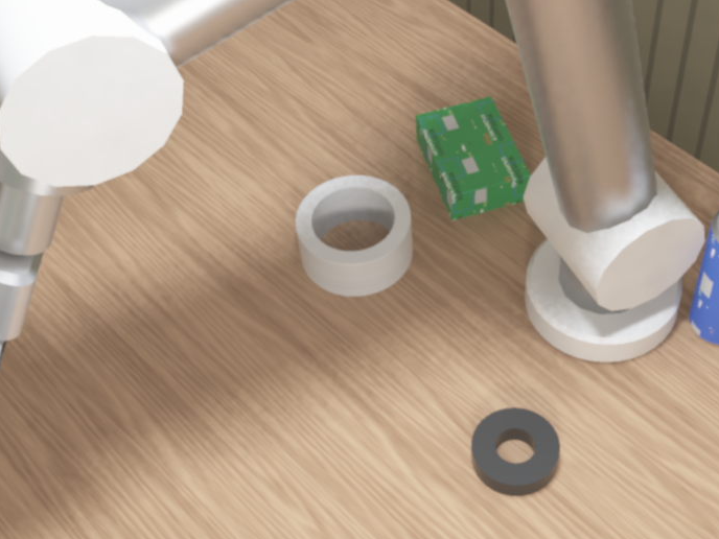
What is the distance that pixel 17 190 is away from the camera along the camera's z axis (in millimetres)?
710

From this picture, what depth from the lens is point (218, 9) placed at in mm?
655

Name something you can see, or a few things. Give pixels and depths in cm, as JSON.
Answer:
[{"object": "box", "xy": [471, 158], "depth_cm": 117.0}]

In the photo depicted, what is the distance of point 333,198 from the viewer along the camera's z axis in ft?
3.770

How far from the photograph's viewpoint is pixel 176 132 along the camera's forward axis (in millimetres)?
1270

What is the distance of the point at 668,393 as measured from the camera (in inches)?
40.98

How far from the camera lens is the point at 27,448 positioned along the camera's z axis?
3.453 feet

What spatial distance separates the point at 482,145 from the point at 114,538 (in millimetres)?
494

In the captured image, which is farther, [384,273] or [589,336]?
[384,273]

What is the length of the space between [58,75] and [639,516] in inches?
23.10

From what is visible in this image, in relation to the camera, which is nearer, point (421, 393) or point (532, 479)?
point (532, 479)

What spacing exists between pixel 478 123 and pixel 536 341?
237 millimetres

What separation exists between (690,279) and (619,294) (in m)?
0.150

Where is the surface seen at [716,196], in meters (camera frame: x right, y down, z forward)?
(0.337, -0.069, 1.167)

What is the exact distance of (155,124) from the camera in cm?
68.4

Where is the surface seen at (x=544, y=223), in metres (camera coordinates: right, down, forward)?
(0.152, -0.038, 1.012)

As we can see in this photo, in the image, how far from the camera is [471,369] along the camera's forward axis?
3.508 feet
